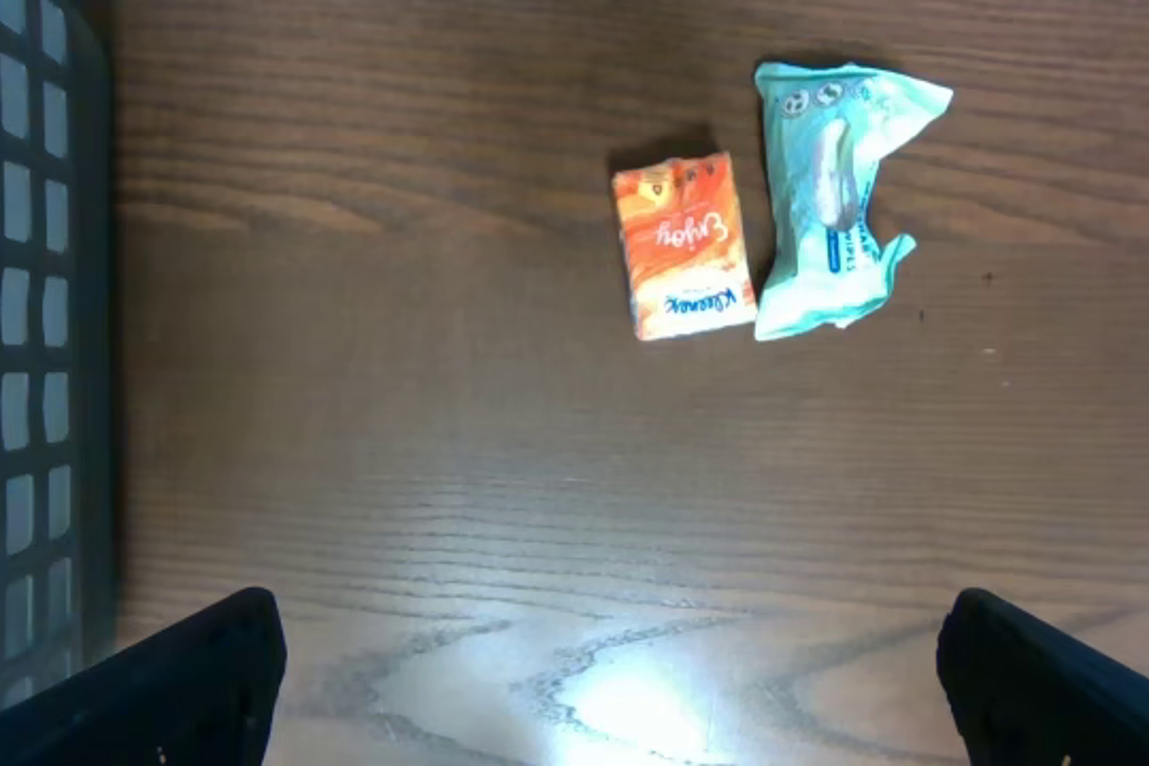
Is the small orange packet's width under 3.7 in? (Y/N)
Y.
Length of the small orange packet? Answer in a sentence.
It's 2.9 in long.
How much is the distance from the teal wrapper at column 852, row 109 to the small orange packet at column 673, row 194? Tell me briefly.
~3.2 in
